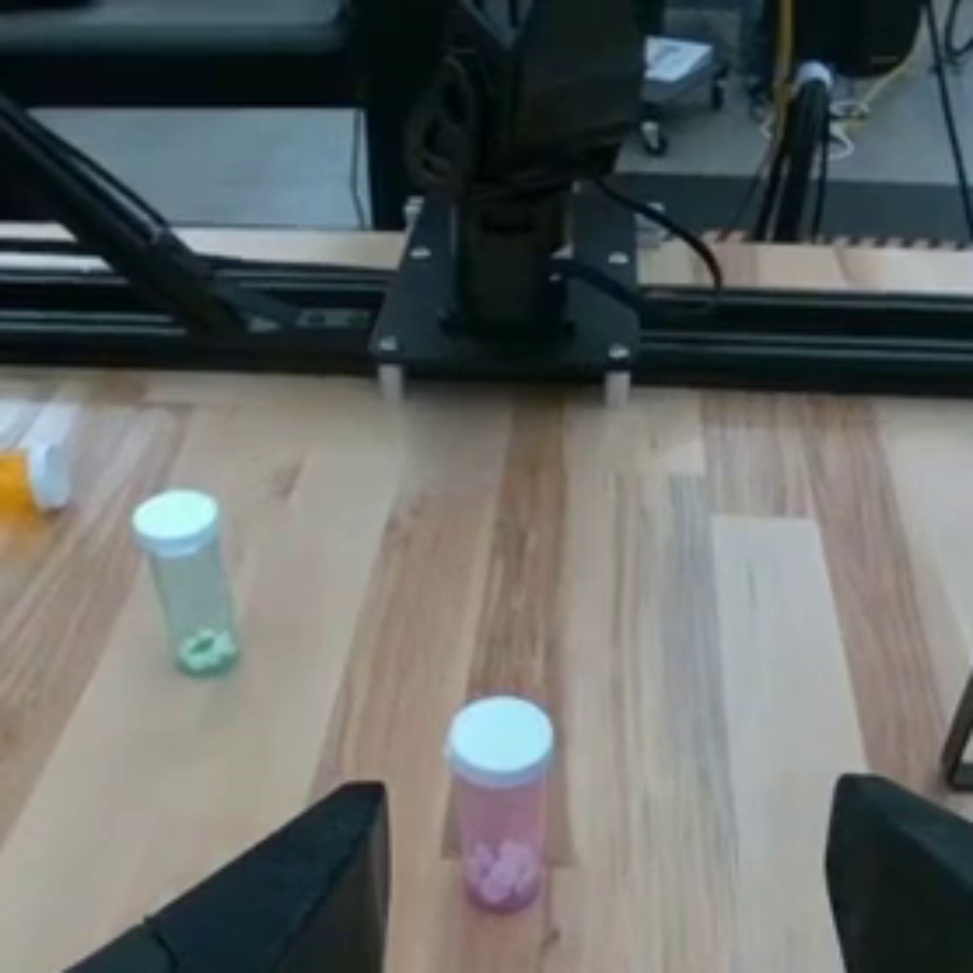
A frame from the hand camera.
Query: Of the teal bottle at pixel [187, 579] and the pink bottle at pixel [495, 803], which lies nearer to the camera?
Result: The nearer one is the pink bottle.
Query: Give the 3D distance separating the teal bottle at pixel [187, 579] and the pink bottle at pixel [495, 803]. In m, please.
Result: Close to 0.143 m.
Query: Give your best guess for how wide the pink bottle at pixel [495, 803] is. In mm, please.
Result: I'd say 24 mm.
